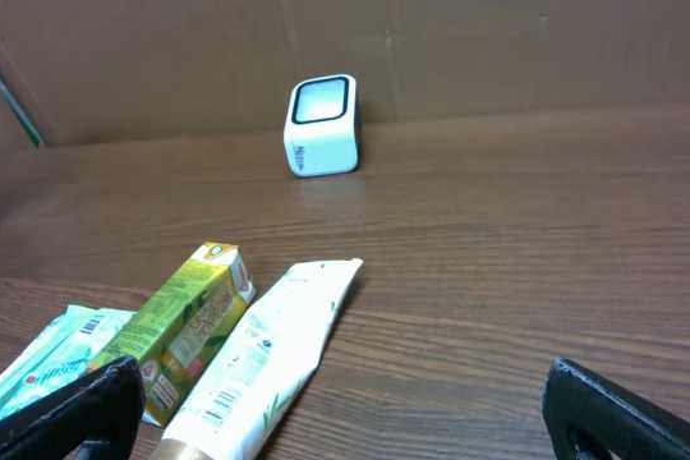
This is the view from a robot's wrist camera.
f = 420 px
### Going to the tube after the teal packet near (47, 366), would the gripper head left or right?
Right

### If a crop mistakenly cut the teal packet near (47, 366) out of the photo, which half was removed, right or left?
Left

